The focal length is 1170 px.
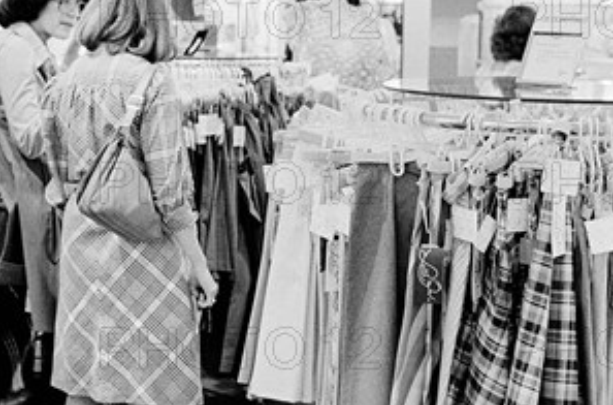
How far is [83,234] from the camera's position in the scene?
272cm

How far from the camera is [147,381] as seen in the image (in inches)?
107

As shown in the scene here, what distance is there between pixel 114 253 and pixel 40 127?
40cm

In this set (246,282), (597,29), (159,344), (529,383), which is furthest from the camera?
(597,29)

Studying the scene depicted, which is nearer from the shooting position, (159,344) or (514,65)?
(159,344)

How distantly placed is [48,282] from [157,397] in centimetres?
49

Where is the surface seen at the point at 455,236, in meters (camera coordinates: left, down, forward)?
(-0.31, 0.07, 2.45)

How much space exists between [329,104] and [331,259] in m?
1.78

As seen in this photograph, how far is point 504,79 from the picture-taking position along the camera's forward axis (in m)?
3.34

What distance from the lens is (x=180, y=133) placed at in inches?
105

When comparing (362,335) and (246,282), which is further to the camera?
(246,282)

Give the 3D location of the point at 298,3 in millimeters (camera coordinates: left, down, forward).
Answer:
(38, -911, 5368)

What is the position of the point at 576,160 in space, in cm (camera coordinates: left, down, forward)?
(-56, -9, 240)

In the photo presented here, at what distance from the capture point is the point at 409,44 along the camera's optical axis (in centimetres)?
733

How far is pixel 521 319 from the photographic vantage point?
92.0 inches

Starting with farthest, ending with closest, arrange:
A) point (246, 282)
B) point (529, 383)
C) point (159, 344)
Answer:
point (246, 282) > point (159, 344) > point (529, 383)

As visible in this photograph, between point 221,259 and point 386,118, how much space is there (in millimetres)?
1067

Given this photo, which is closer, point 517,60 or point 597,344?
point 597,344

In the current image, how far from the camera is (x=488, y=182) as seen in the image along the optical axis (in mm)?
2420

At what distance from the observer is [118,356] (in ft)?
8.92

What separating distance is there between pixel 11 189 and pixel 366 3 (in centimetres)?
287

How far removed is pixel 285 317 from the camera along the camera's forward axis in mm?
2767

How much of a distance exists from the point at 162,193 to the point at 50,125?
0.36 m
